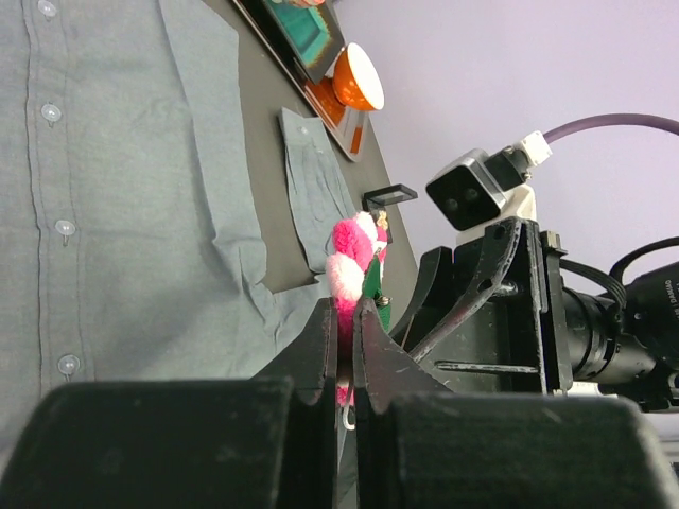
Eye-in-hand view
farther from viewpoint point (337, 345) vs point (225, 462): Point (337, 345).
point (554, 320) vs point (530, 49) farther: Point (530, 49).
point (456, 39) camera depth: 76.5 cm.
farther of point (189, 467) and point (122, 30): Point (122, 30).
